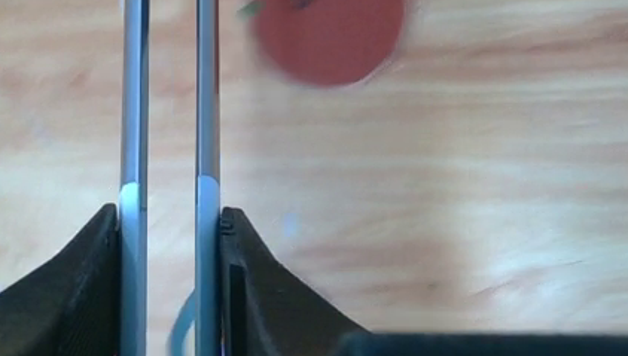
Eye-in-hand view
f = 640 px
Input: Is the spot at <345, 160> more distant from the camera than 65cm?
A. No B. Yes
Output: A
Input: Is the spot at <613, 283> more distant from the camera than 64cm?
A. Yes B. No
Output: B
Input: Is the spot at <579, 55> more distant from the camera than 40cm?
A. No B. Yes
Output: A
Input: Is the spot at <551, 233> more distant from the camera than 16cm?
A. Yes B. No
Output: A
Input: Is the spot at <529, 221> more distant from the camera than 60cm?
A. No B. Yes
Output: A
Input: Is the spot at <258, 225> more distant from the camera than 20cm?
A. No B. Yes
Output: B
